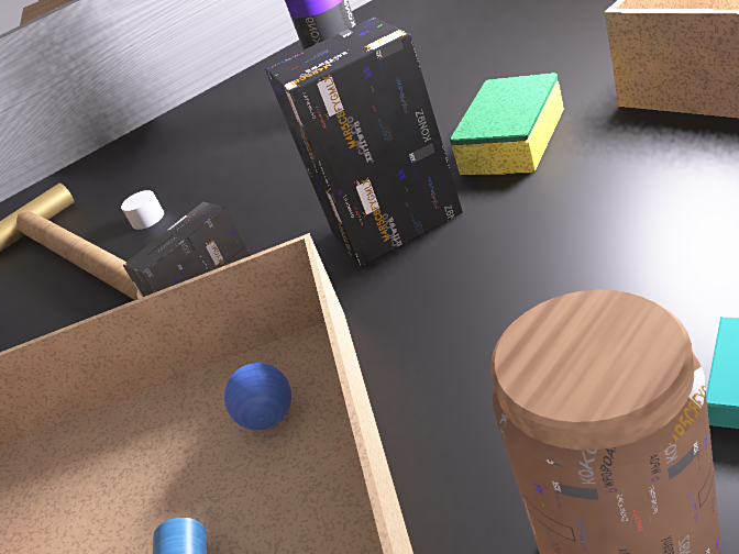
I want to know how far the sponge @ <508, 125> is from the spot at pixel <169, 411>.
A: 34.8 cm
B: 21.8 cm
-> A
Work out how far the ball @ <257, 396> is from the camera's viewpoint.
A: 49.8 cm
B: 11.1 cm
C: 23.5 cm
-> A
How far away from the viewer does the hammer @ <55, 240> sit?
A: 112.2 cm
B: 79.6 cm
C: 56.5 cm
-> B
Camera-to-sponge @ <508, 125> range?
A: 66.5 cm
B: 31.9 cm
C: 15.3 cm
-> A
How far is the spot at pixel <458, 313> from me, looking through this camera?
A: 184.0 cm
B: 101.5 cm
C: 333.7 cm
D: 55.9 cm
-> D
